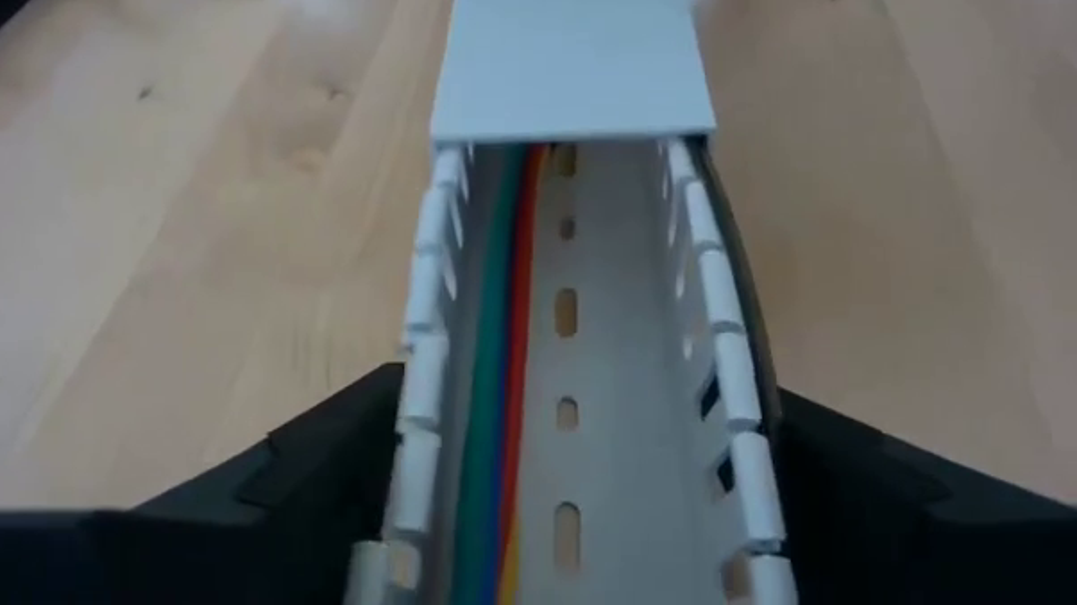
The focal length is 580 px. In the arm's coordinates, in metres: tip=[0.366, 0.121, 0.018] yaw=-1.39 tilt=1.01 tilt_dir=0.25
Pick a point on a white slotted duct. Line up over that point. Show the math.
White slotted duct: pixel (569, 301)
Going straight down, the gripper lands at: (563, 414)
Gap right in the picture: about 0.003 m
Gap up in the picture: about 0.027 m
Picture right, in the arm's axes = (cos(yaw), sin(yaw)) = (cos(-1.39), sin(-1.39)) = (0.180, -0.984)
Picture up, in the arm's axes = (-sin(yaw), cos(yaw)) = (0.984, 0.180)
Move = gap right * picture right + gap up * picture up = 0.003 * (0.180, -0.984) + 0.027 * (0.984, 0.180) = (0.027, 0.002) m
New position = tip + move = (0.366, 0.121) + (0.027, 0.002) = (0.393, 0.123) m
Length of the move = sqrt(0.027^2 + 0.002^2) = 0.027 m
Lined up before moving (within 0.02 m)? 0.027 >= 0.02, so no
